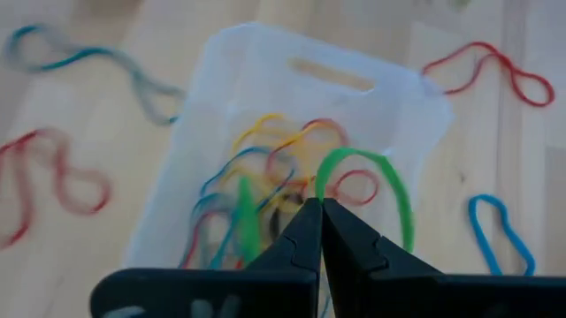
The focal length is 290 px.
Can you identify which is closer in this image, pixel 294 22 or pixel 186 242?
pixel 186 242

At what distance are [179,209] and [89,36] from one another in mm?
157

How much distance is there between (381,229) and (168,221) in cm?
15.7

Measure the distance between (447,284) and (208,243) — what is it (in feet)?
0.607

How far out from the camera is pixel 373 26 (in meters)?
0.262

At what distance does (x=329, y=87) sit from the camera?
241 millimetres

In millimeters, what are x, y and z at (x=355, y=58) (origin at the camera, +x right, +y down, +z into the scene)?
(61, -91, 251)

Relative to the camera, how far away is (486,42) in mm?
274

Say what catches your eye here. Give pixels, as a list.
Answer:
- green rubber band [364,161]

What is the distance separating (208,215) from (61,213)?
0.099 m

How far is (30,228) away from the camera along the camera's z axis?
0.620 ft

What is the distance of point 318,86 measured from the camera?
0.789 ft

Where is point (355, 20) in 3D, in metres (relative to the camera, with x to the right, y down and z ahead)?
(0.064, -0.130, 0.261)

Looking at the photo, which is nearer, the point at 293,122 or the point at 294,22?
the point at 293,122

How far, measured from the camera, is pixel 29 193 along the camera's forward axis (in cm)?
19.4

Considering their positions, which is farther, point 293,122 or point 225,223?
point 293,122

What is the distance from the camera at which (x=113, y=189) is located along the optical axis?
0.201m

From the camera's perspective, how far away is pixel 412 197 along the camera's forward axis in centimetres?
22.8
